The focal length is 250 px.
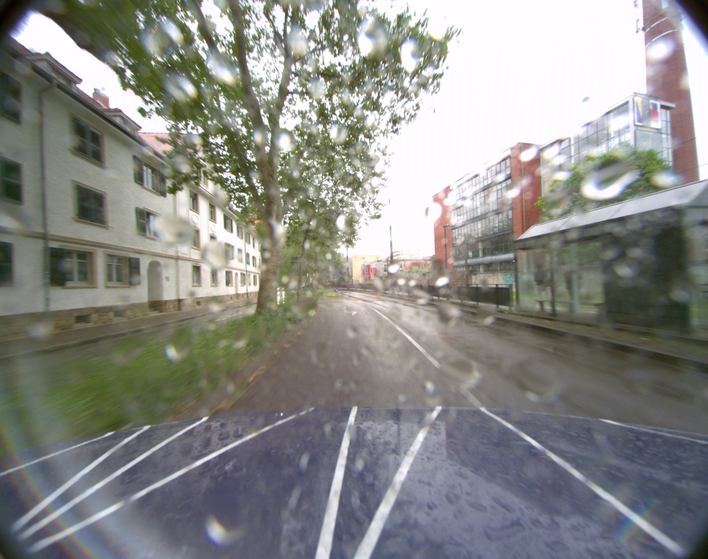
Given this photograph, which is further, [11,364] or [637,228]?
[11,364]

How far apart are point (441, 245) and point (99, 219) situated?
147ft

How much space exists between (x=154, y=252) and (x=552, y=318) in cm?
2018

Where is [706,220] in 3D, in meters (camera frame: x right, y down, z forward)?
(6.94, -1.22, 4.92)

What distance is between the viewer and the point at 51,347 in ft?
25.9

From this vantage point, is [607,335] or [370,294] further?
[370,294]

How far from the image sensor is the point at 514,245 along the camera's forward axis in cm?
884

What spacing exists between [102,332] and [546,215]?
35.1m

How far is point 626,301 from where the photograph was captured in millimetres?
5857

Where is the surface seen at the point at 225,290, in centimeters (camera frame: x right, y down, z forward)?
(-1329, 79, 2548)

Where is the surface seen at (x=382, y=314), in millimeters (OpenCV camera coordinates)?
(1376, 1605, 12504)

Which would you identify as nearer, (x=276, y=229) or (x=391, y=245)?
(x=276, y=229)

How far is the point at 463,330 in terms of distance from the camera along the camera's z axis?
26.7ft

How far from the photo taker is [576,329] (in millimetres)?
6706

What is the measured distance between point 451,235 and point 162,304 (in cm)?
4139

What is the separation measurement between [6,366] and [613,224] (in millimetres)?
15600

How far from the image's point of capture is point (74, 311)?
34.7 feet

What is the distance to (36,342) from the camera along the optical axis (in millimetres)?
8730

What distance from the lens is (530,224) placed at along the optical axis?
99.9 feet

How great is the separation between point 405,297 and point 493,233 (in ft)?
68.9

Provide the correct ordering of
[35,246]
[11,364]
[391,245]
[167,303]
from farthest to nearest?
[391,245], [167,303], [35,246], [11,364]

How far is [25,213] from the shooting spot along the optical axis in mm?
9094

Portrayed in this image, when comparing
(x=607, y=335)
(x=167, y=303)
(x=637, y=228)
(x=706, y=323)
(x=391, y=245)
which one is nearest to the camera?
(x=706, y=323)
